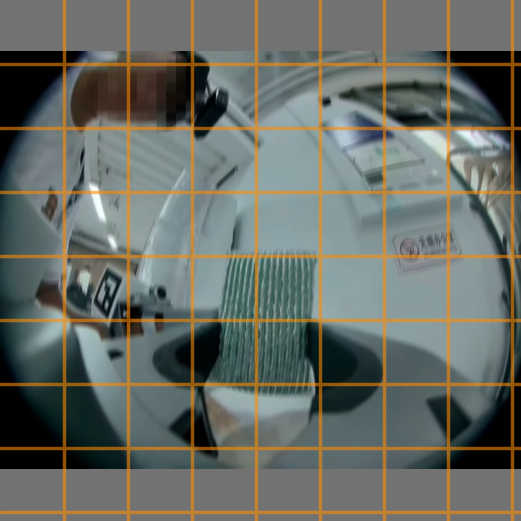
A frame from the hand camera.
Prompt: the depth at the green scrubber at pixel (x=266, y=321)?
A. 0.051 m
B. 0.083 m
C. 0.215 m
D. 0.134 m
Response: B

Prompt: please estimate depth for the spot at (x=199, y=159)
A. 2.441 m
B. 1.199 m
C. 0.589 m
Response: B

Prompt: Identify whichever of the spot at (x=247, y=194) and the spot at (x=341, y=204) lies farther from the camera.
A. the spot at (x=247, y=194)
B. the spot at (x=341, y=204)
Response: A

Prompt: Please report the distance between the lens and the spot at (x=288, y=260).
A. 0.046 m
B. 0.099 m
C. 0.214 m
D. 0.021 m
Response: B

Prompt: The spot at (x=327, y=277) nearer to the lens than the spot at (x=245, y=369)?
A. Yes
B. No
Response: B

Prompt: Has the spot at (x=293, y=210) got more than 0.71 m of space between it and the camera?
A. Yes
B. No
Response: B

